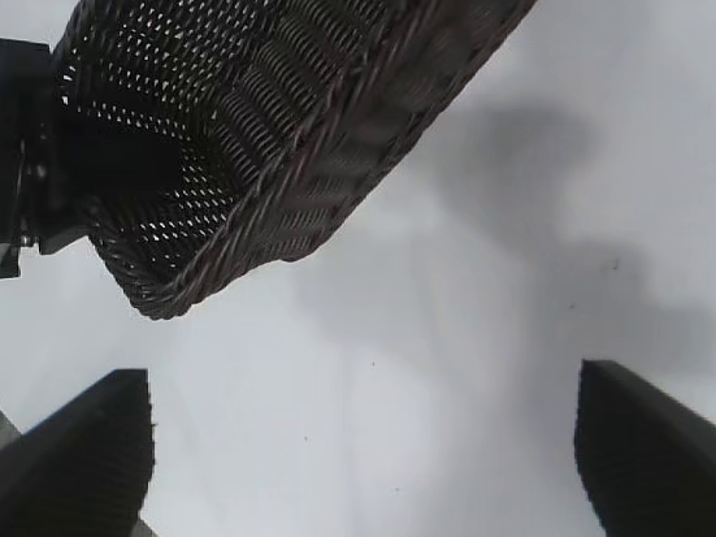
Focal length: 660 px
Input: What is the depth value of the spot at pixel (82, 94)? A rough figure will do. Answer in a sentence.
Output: Seen from the camera, the spot at pixel (82, 94) lies at a depth of 15 inches.
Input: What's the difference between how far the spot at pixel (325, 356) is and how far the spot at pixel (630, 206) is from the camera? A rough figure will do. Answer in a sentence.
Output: The spot at pixel (325, 356) sits deeper in the scene than the spot at pixel (630, 206), by 3 inches.
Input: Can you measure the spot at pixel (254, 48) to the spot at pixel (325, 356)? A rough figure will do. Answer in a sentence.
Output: distance from the spot at pixel (254, 48) to the spot at pixel (325, 356) is roughly 8 inches
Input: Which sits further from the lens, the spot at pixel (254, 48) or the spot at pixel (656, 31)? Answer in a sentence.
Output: Measured from the camera, the farther of the spot at pixel (656, 31) and the spot at pixel (254, 48) is the spot at pixel (254, 48).
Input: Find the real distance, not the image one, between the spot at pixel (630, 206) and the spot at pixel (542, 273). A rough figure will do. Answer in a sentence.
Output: Going straight from the spot at pixel (630, 206) to the spot at pixel (542, 273) covers 2 inches.
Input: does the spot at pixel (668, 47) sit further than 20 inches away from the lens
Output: No.
